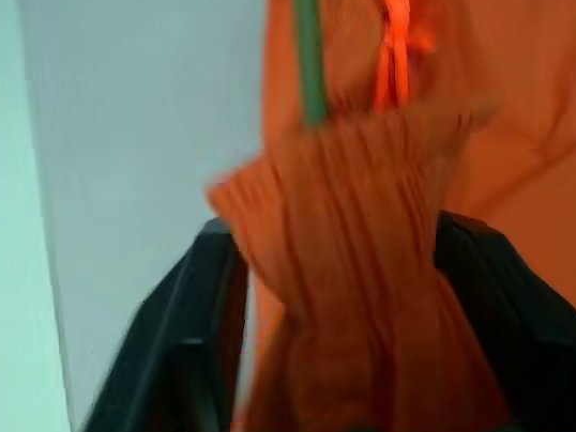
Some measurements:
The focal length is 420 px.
(1) Using depth, how far is the spot at pixel (493, 292) from the spot at pixel (468, 307)?
Solution: 0.3 in.
(2) Which is at less depth: the spot at pixel (290, 339) or the spot at pixel (554, 82)?
A: the spot at pixel (290, 339) B: the spot at pixel (554, 82)
Solution: A
(3) Camera-to-spot at pixel (463, 261) range?
A: 1.4 in B: 6.6 in C: 3.0 in D: 0.6 in
Solution: C
(4) Need depth of the spot at pixel (326, 284) from the camera.
A: 0.7 in B: 3.0 in C: 1.5 in
Solution: B
(5) How far off is the spot at pixel (232, 398) from whoever took this picture?
A: 2.9 in B: 1.6 in
Solution: A
(6) Depth reading at the spot at pixel (468, 307)?
A: 3.1 in B: 6.1 in
Solution: A
(7) Range to the spot at pixel (493, 292)?
A: 7.2 in B: 2.8 in C: 4.5 in D: 11.5 in
Solution: B
